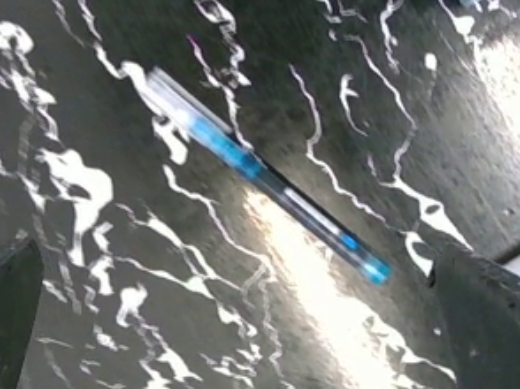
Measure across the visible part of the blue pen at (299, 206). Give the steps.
Physical span: about 14.3 cm
Endpoints: (147, 79), (386, 279)
Span in the image = sqrt((386 - 147)^2 + (279 - 79)^2) = 312 px
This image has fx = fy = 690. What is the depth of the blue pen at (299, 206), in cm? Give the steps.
Depth = focal length * physical span / span in the image = 690 * 14.3 / 312 = 31.6 cm
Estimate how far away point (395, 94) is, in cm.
30.8
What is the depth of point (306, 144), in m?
0.32
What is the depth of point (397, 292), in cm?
31.9
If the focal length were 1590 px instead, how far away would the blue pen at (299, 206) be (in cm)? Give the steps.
Depth = focal length * physical span / span in the image = 1590 * 14.3 / 312 = 72.9 cm
